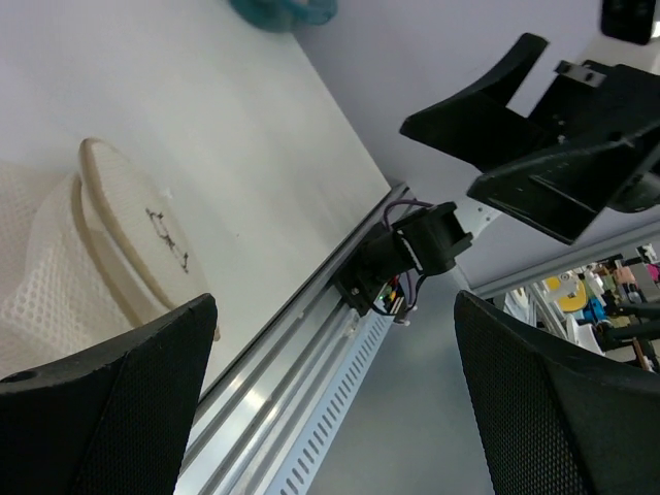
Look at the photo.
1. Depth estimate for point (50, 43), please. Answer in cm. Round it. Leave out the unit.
36
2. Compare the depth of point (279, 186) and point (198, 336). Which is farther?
point (279, 186)
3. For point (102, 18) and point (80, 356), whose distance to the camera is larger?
point (102, 18)
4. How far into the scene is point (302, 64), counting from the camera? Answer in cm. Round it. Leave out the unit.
73
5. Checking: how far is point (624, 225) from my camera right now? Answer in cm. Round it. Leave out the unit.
72
